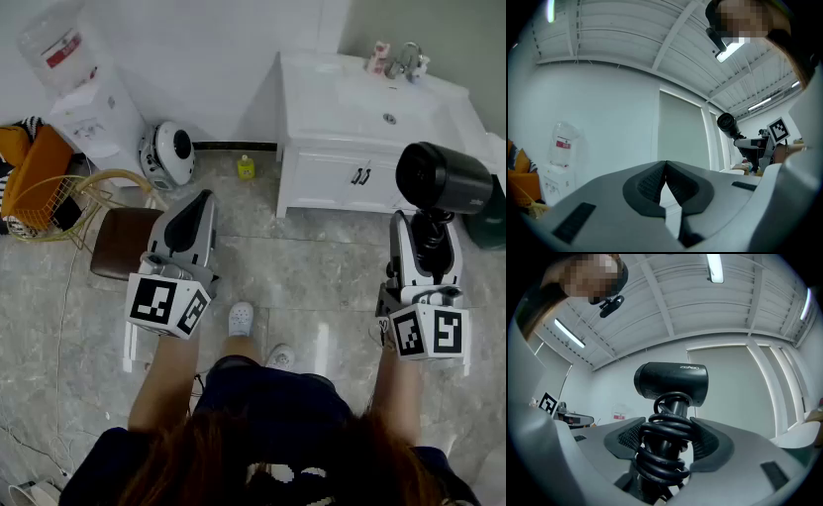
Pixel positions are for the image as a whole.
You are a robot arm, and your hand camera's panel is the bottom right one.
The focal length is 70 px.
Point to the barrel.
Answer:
(672, 380)

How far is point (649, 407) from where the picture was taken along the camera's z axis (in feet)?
4.170

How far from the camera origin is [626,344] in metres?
2.119

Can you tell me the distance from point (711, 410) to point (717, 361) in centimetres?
109.5

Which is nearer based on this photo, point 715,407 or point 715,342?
point 715,407

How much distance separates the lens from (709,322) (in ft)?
4.851

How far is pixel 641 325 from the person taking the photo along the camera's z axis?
1628mm

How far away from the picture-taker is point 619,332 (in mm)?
1745

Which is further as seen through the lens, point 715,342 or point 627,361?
point 627,361

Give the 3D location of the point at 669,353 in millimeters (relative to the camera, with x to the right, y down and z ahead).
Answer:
(73, -644, 1767)

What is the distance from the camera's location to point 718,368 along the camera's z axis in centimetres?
141.7

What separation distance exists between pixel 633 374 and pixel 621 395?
23.75 inches

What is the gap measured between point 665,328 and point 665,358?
2.704 feet

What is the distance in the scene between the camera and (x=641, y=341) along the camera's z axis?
80.78 inches

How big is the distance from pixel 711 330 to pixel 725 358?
0.754 metres

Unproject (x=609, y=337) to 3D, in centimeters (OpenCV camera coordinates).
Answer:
(-177.3, -131.6, 181.3)

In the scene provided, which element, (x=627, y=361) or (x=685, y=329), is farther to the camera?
(x=627, y=361)

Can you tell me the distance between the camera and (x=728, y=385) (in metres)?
1.196
